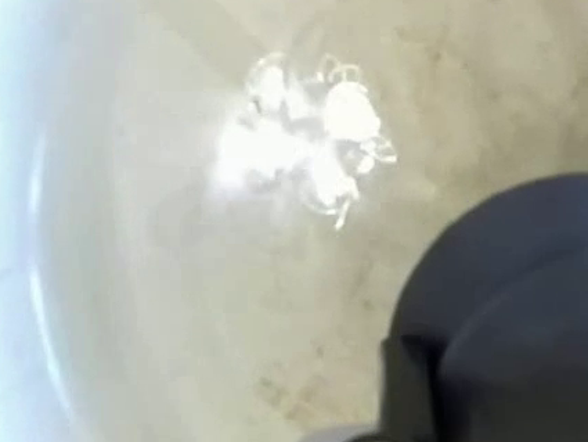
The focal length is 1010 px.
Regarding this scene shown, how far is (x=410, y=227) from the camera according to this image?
0.260m

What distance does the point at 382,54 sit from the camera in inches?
10.06

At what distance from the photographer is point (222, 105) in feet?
0.852

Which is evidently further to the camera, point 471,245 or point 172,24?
point 172,24

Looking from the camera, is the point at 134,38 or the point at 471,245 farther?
the point at 134,38

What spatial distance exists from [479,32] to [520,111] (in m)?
0.022

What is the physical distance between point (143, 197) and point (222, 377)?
52 mm

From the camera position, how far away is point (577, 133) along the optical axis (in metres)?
0.254

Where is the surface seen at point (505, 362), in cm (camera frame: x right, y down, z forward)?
(3.1, 2.1, 14.7)

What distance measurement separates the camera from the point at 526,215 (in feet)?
0.532

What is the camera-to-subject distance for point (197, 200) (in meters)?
0.266

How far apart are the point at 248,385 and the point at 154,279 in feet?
0.125

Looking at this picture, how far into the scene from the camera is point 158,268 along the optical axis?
0.877 feet

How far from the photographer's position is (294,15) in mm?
254

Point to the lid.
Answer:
(166, 345)

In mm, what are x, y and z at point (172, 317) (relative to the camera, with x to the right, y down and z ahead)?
(-31, 26, 270)
